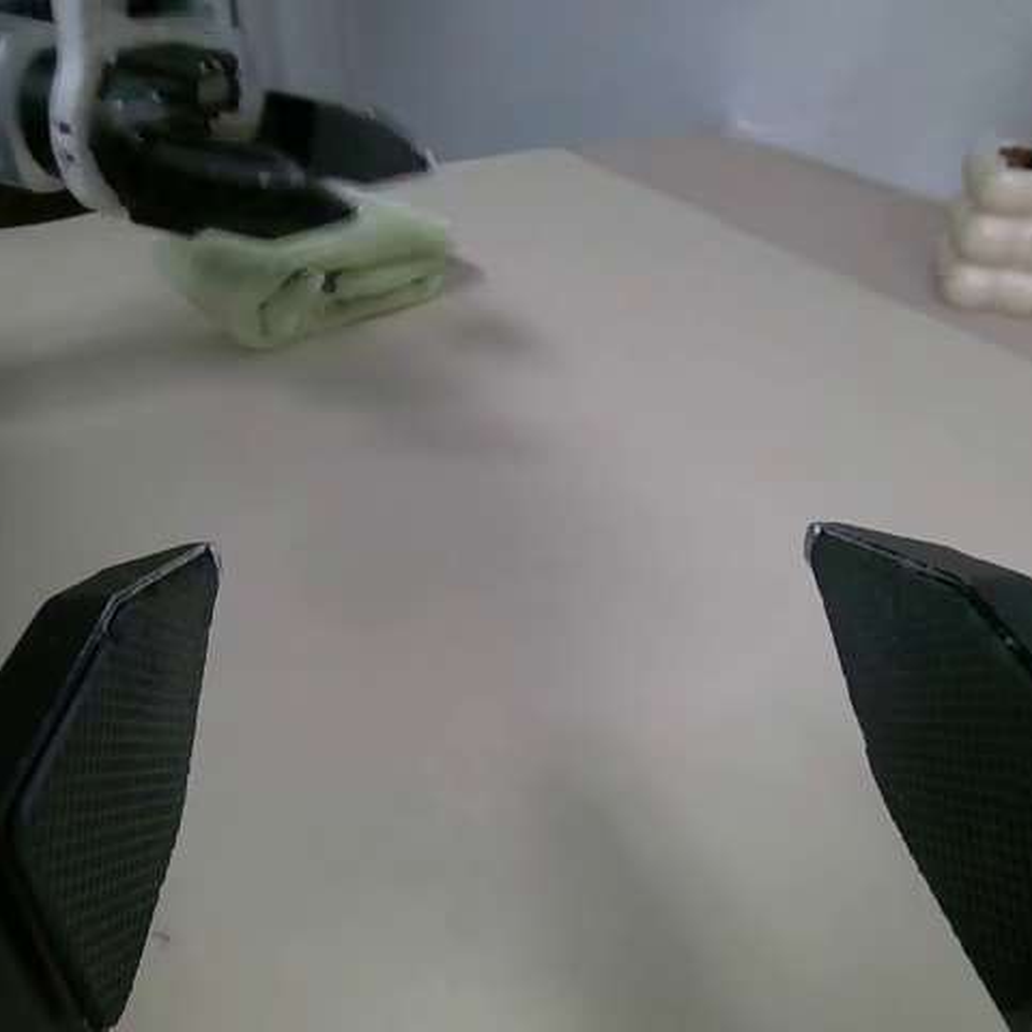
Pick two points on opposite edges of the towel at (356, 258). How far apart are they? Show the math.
Physical span ≈ 14.9 cm
Opposite edges: (189, 300), (450, 236)
Span in pixels = √((450 − 189)² + (300 − 236)²) = 269 px
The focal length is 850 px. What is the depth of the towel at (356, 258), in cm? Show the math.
Distance = focal length × physical span / span in pixels = 850 × 14.9 / 269 = 47.1 cm
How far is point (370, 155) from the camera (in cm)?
34.7
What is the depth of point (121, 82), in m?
0.30
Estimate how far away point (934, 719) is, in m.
0.08
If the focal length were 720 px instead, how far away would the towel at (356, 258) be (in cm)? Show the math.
Distance = focal length × physical span / span in pixels = 720 × 14.9 / 269 = 39.9 cm
